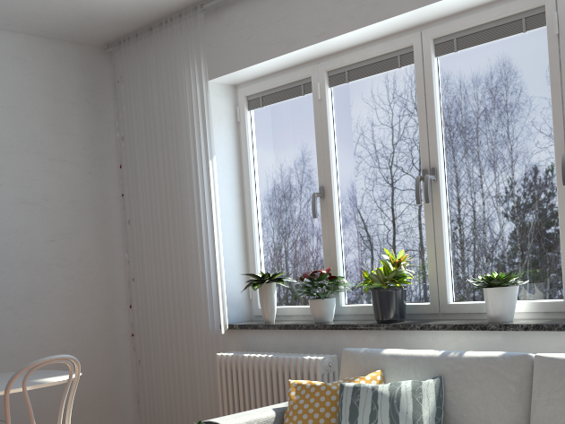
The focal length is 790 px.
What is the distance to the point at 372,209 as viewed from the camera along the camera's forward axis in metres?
4.39

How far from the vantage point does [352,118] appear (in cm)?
451

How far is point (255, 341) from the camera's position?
187 inches

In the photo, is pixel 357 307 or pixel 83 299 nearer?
pixel 357 307

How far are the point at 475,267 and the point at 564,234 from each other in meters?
0.53

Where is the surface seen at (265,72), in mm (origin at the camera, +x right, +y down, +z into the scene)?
(-98, -840, 4916)

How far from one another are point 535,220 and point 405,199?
79 cm

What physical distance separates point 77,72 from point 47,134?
0.51 m

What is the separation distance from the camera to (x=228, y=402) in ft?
15.3

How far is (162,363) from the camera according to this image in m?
5.31

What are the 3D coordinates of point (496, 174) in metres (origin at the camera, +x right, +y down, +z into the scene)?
(1.04, -0.18, 3.80)

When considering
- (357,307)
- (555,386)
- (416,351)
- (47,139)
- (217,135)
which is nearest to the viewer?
(555,386)

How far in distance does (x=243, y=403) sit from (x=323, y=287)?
32.2 inches

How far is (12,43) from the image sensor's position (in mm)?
5441

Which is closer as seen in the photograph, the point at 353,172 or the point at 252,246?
the point at 353,172

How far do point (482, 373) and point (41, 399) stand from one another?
326 cm

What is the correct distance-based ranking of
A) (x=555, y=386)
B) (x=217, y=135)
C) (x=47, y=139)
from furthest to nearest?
(x=47, y=139) > (x=217, y=135) > (x=555, y=386)

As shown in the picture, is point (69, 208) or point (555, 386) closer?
point (555, 386)

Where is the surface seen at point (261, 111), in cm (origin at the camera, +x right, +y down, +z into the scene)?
(-13, -63, 509)

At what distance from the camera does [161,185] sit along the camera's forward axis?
5.31m

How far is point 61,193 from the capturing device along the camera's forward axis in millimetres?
5545

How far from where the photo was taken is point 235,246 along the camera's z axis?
16.7 ft

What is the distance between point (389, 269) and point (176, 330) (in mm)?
1755
